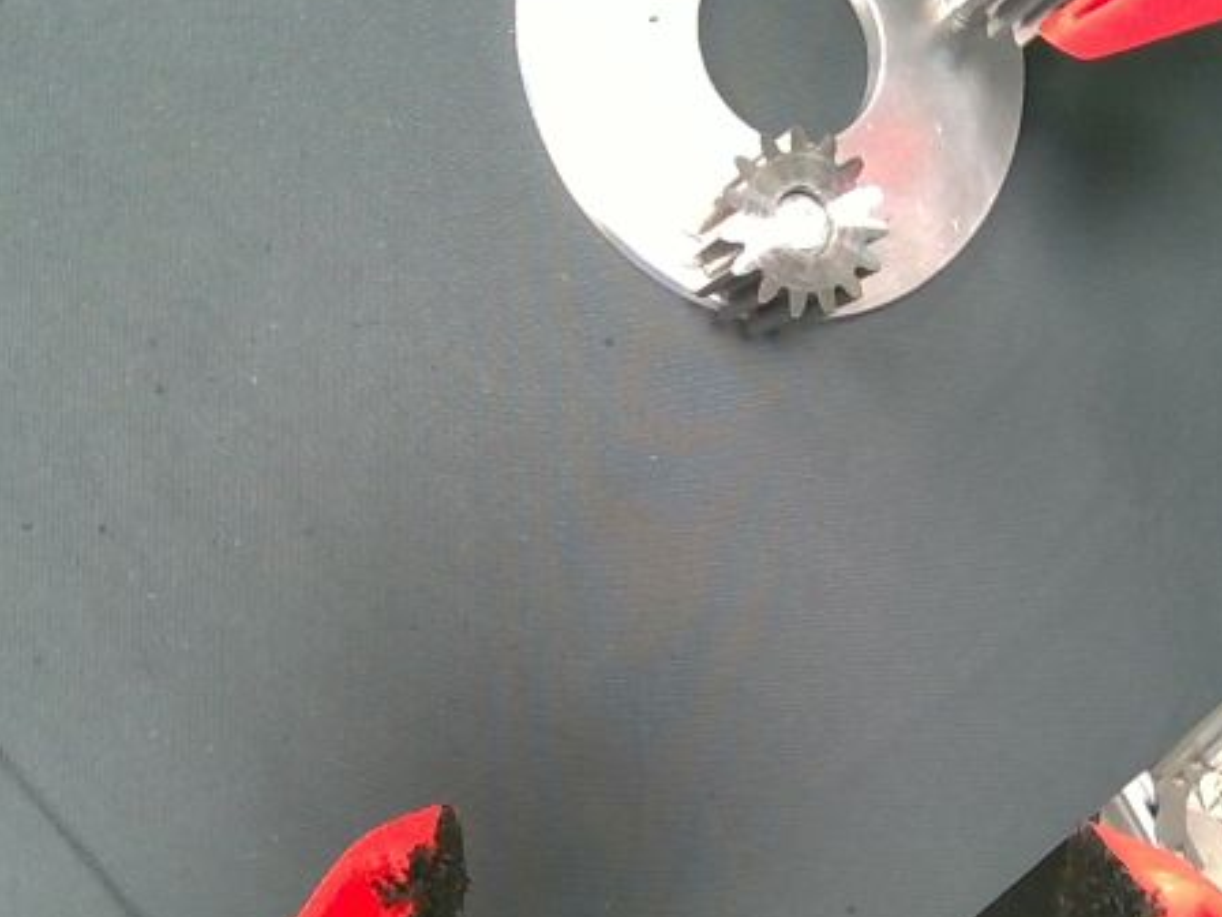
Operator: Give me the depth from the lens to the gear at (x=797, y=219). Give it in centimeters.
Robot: It's roughly 24.6 cm from the lens.
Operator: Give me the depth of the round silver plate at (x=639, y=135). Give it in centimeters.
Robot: It's roughly 25.3 cm from the lens.
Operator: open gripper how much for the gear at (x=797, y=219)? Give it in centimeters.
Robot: Best guess: 4.2 cm.
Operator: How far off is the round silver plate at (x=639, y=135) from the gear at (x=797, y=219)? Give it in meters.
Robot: Around 0.044 m, point to point.
